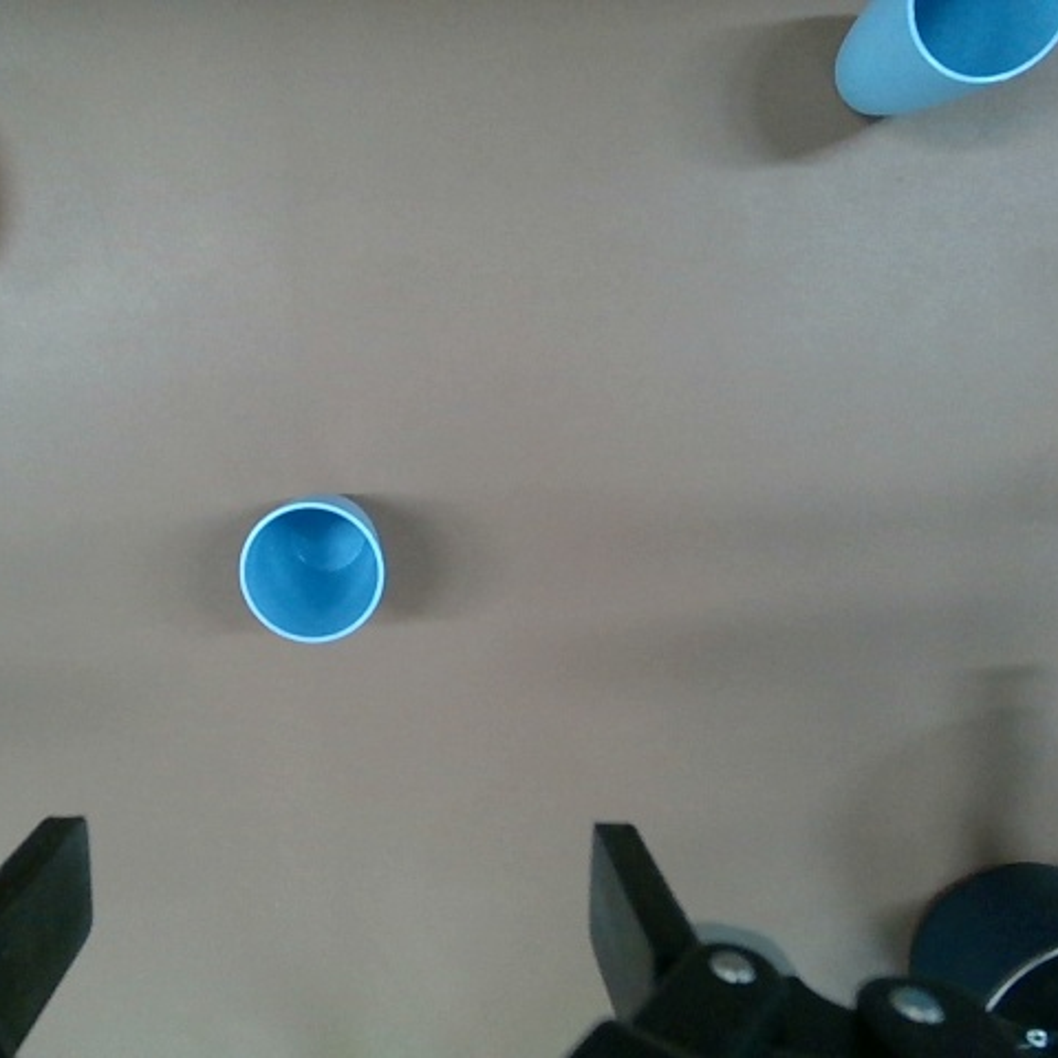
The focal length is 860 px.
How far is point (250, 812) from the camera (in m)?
0.608
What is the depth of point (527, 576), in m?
0.566
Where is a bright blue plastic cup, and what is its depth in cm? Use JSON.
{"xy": [911, 54], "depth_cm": 41.8}
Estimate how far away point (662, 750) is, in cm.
58.8
